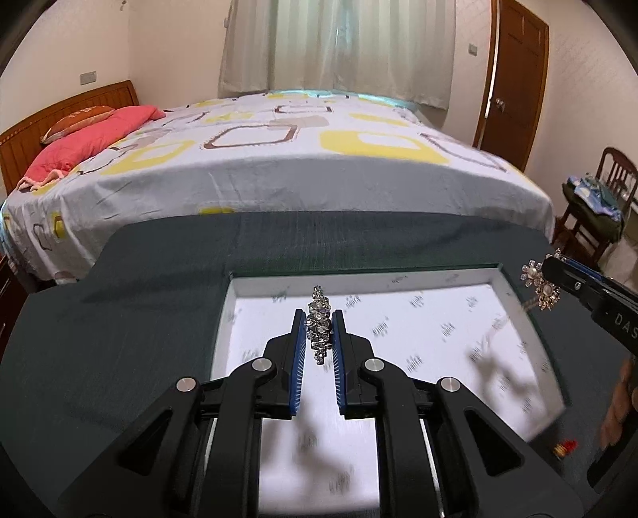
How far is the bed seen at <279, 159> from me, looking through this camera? 39.4 centimetres
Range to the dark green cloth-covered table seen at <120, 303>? 23.2 centimetres
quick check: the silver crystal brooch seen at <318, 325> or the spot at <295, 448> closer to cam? the silver crystal brooch seen at <318, 325>
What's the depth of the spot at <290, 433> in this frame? 15.3 centimetres
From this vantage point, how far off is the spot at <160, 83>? 124.0 centimetres
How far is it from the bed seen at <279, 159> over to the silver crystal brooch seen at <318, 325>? 34.5 centimetres
